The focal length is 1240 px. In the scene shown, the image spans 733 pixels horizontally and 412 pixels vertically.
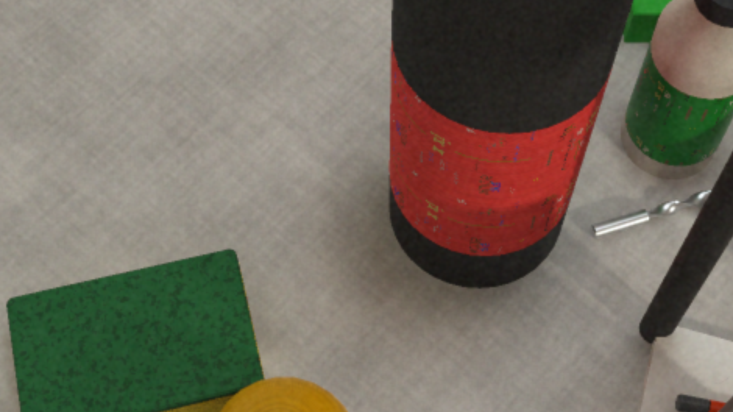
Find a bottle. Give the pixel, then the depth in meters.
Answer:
[697,69], 0.541 meters

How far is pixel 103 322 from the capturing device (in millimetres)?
568

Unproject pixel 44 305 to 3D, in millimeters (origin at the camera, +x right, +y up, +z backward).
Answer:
(-146, -45, -572)

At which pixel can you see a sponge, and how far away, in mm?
[131,351], 562 mm

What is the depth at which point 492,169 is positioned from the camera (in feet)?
1.609

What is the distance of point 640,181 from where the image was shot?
62.8cm

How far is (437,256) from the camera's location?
1.911 feet

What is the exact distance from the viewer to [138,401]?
21.73 inches

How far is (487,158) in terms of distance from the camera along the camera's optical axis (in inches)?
19.00

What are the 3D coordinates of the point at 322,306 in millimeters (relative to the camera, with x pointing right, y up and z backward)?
(-21, -49, -600)

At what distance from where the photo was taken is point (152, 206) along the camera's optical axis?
62.5cm

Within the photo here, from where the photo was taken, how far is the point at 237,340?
56.4cm
